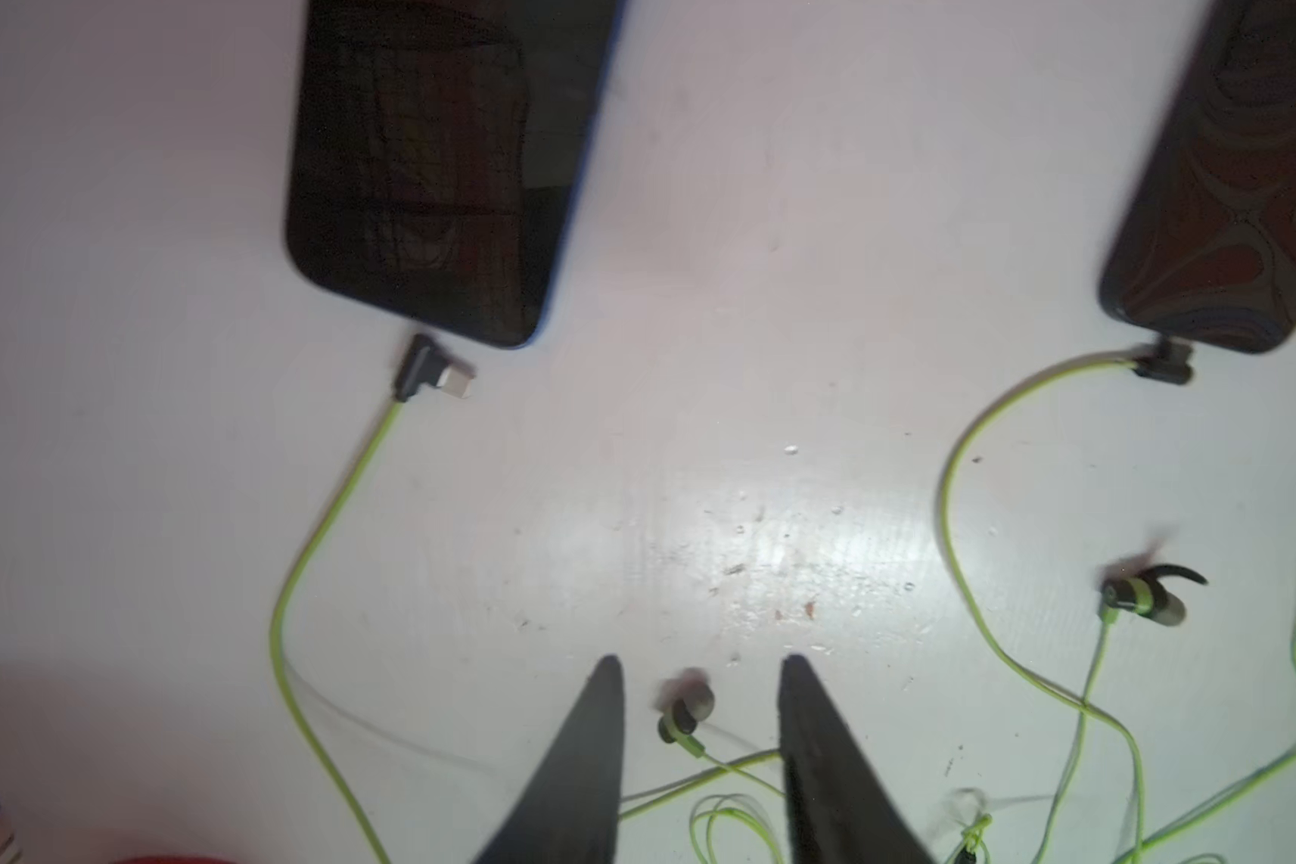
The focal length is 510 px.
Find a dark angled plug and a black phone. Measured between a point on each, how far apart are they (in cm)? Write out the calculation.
Dark angled plug: pixel (430, 367), depth ≈ 15.2 cm
Black phone: pixel (455, 55), depth ≈ 12.5 cm
Offset across the image ≈ 7.3 cm
Depth offset = 15.2 − 12.5 = 2.7 cm
Total distance = √(offset across the image² + depth offset²) = √(7.3² + 2.7²) = 7.8 cm
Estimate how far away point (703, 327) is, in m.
0.16
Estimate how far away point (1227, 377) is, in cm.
18.2
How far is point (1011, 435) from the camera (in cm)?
18.1
